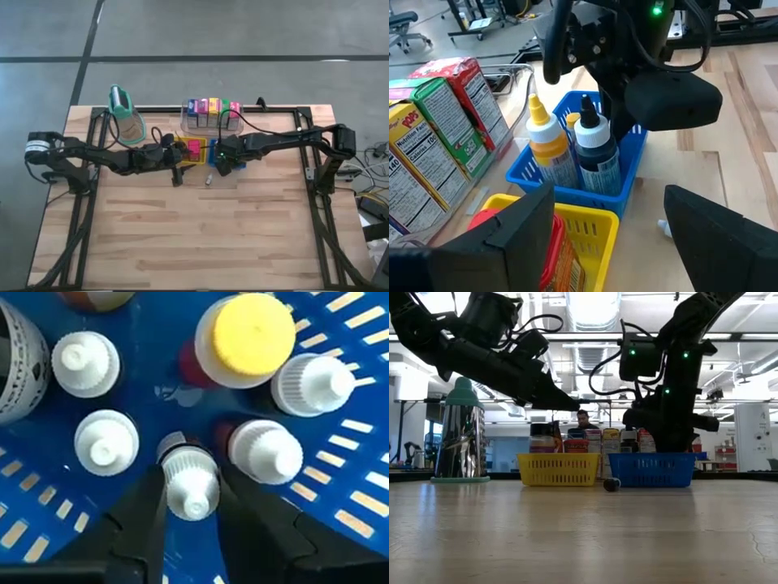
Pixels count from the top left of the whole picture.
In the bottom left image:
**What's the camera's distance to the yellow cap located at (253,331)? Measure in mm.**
~73 millimeters

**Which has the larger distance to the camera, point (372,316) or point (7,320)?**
point (372,316)

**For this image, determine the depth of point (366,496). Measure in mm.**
~118 millimeters

